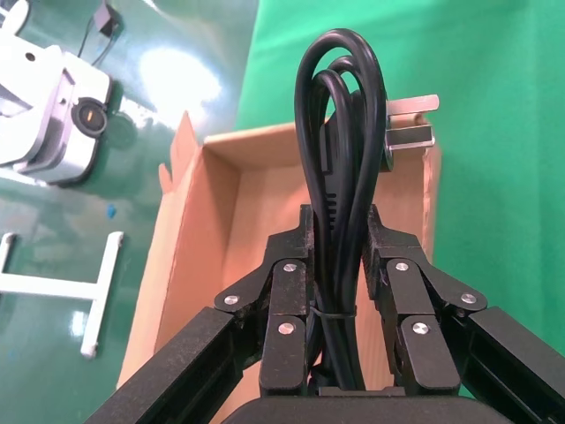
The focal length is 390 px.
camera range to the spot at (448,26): 27 cm
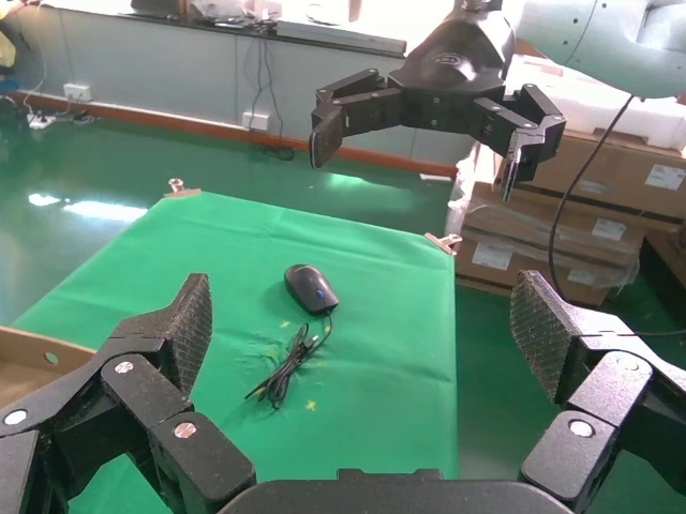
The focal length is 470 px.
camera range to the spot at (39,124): 311 cm
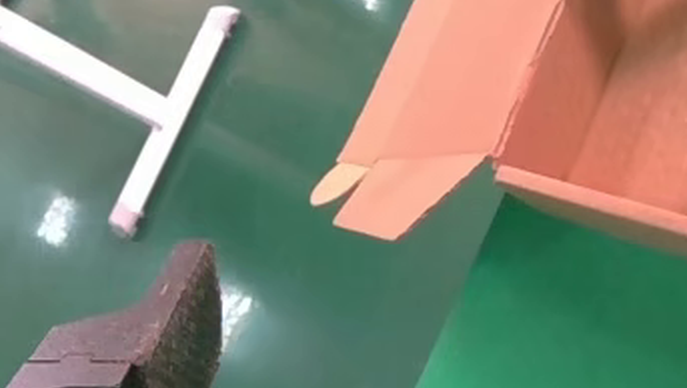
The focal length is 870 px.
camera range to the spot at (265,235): 161 cm
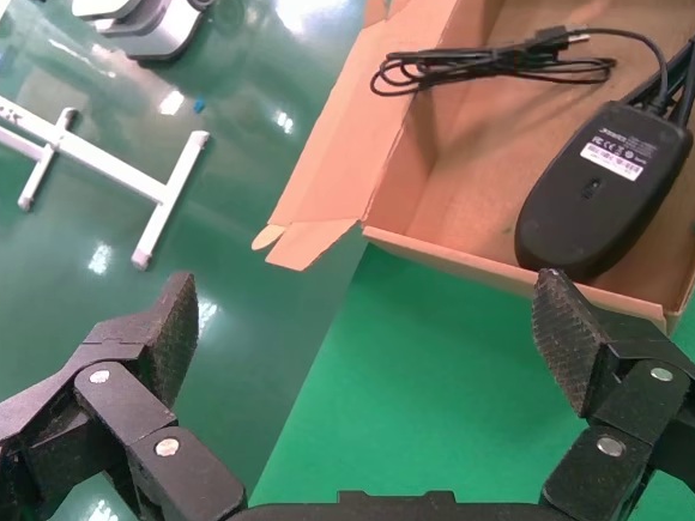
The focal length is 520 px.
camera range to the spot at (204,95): 189 cm
